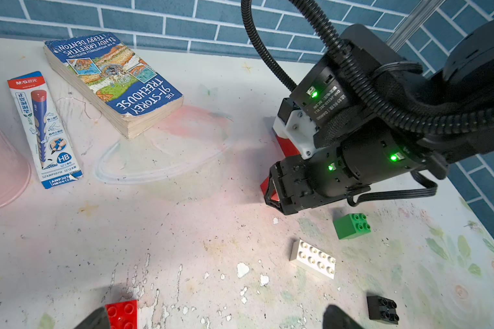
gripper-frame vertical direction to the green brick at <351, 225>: down
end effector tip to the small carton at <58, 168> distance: 31 centimeters
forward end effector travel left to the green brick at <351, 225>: 23 centimeters
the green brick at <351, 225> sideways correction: 22 centimeters to the right
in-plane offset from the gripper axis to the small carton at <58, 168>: 22 centimeters to the left / 3 centimeters down
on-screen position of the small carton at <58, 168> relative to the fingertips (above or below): above
